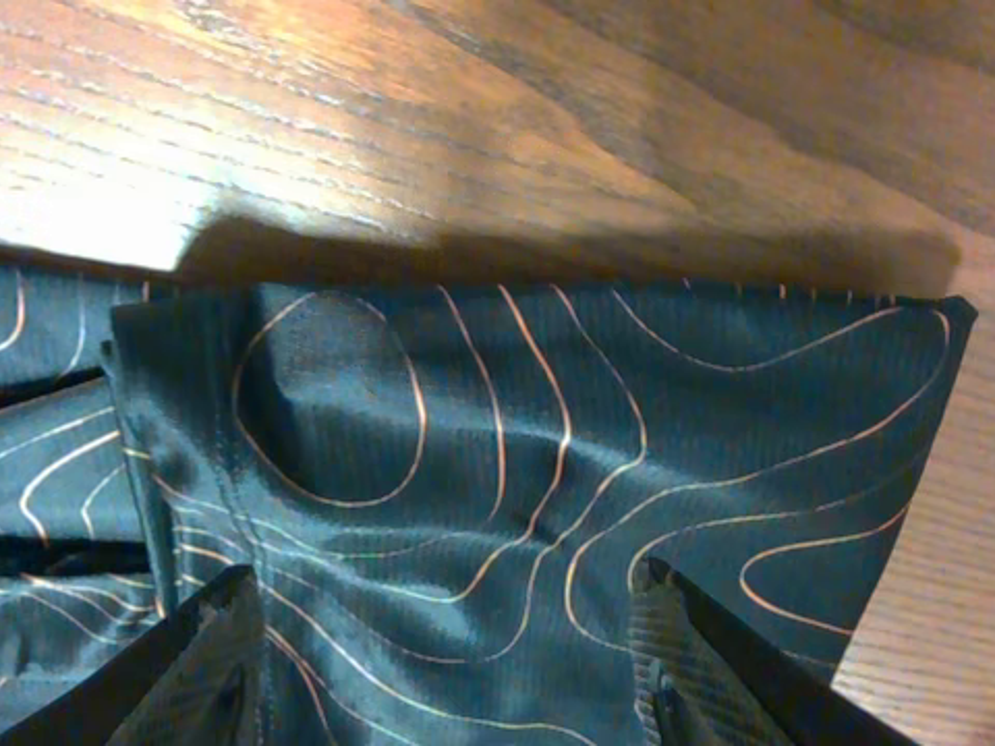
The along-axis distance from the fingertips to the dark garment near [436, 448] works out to 52 millimetres.
